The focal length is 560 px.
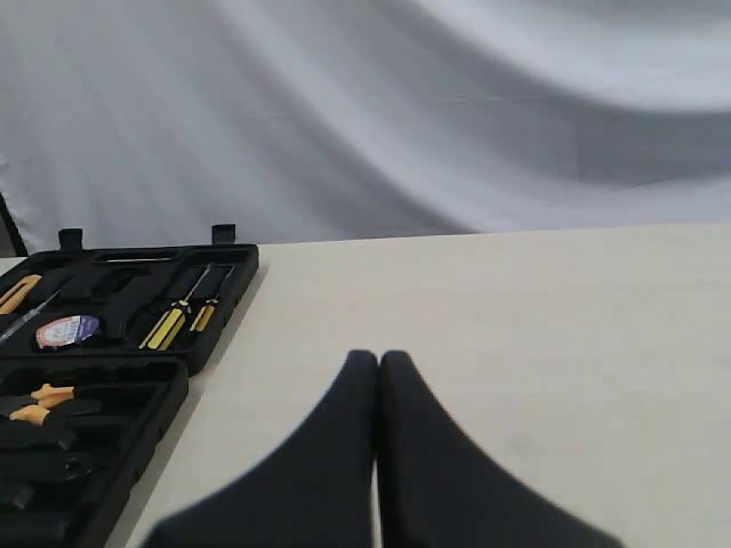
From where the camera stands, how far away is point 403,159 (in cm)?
104.0

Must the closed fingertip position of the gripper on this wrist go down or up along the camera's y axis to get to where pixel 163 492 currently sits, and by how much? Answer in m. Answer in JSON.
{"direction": "down", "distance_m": 0.122}

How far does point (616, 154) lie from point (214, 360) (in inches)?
30.16

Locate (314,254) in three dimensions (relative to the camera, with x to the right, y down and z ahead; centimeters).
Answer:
(-6.2, 0.2, 70.0)

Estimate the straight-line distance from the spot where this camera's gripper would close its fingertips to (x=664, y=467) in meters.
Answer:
0.315

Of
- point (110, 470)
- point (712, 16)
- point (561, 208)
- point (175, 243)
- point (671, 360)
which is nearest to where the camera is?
point (110, 470)

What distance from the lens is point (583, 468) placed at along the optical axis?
359 millimetres

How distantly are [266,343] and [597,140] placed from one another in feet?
2.300

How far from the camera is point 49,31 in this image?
105.5cm

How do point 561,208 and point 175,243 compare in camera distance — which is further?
point 175,243

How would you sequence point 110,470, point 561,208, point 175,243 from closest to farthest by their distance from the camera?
point 110,470 → point 561,208 → point 175,243

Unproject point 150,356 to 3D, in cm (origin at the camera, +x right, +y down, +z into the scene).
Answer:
(-17.6, 8.6, 46.6)

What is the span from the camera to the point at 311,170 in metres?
1.114

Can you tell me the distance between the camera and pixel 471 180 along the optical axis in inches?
40.55

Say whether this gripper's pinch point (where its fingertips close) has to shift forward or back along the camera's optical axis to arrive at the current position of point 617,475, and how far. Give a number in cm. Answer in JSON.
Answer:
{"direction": "forward", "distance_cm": 23.2}

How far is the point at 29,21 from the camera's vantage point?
1050 mm

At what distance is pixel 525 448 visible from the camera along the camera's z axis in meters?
0.378

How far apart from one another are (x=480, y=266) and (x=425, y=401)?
55.0 centimetres

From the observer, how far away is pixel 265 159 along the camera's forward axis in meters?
1.120

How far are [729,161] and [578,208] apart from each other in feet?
0.785

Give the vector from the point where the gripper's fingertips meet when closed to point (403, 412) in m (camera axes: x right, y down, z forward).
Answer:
(0.005, -0.008, -0.031)

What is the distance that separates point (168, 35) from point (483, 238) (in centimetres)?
71.5

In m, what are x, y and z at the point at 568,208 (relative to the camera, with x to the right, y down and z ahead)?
(0.365, -0.078, 1.010)

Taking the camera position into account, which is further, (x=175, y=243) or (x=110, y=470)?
(x=175, y=243)

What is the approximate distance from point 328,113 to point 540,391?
736 mm

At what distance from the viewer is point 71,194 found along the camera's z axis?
1181 mm

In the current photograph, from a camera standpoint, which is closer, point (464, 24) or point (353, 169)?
point (464, 24)
